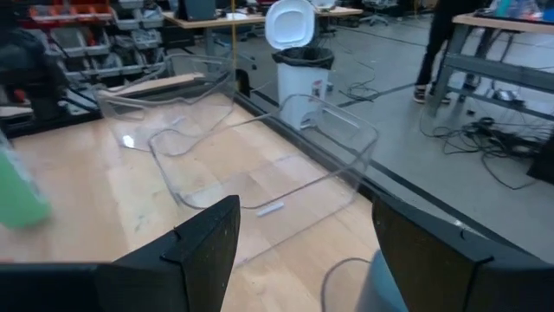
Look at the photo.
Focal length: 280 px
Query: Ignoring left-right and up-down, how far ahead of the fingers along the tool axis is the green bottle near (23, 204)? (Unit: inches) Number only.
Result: 8
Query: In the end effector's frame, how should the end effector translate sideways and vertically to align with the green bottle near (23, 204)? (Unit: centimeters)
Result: left: 32, down: 12
